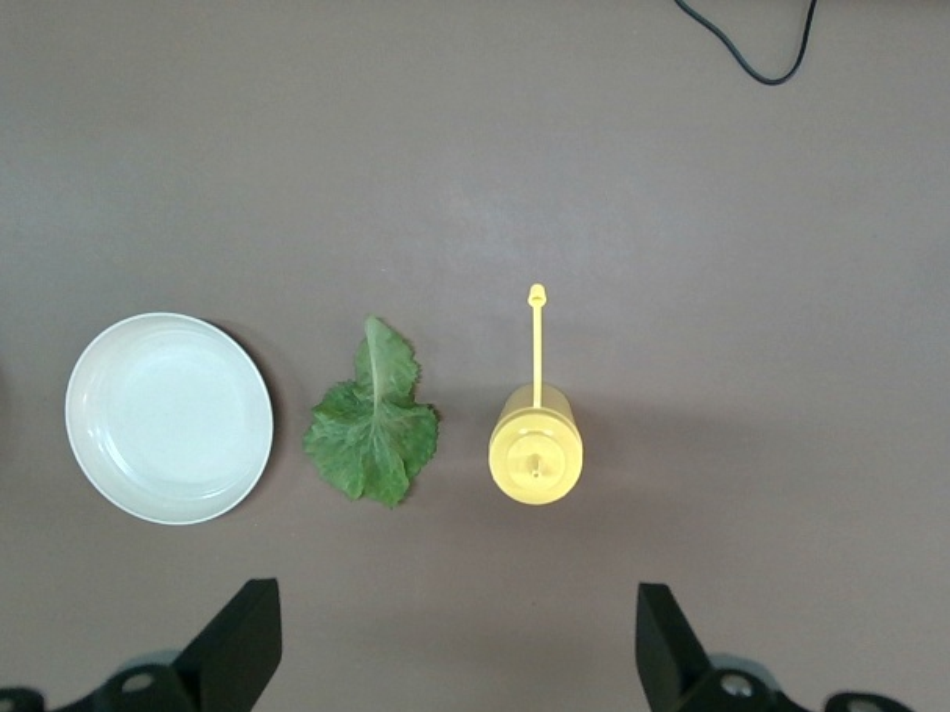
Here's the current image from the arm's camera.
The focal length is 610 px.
- How far left or right of the fingertips is the yellow bottle @ (537, 449), in cm? A rough figure will do.
- right 3 centimetres
- In a straight line, how far is the green lettuce leaf @ (370, 438) from the fingertips, in cm? A rough figure will do.
- about 40 centimetres
- What's the range from the camera to the yellow bottle @ (537, 449), in cm? A rough figure will do.
- about 39 centimetres
